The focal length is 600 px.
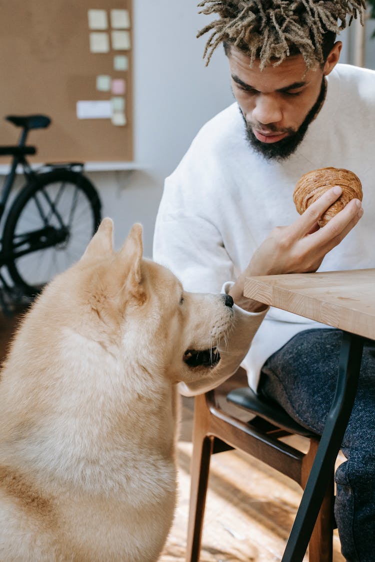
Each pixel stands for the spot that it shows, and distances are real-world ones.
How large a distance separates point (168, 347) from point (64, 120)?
329 cm

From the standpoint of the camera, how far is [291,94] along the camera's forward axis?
4.09ft

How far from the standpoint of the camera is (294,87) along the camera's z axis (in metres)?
1.22

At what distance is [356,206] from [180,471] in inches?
51.7

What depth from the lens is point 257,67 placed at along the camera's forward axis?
118 cm

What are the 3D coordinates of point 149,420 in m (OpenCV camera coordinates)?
(-0.06, 0.24, 1.02)

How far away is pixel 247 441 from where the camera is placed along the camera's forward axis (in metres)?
1.29

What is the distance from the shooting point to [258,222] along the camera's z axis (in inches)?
54.4

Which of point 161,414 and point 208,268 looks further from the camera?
point 208,268

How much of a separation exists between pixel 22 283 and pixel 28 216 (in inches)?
20.1

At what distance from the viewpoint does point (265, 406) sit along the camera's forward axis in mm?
1298

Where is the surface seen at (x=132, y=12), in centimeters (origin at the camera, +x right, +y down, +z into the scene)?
(-37, -181, 407)

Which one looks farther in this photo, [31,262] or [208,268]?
[31,262]

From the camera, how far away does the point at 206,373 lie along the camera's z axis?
114 cm

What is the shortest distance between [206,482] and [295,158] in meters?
0.77

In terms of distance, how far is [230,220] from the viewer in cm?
137

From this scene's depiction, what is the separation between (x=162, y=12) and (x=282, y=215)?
3.25 meters

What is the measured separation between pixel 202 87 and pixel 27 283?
73.7 inches

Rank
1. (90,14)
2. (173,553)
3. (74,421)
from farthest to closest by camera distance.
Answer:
(90,14), (173,553), (74,421)

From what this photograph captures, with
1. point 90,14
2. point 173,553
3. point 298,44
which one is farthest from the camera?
point 90,14

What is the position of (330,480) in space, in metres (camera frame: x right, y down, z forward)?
(0.25, 0.35, 1.05)

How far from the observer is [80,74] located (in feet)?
13.1
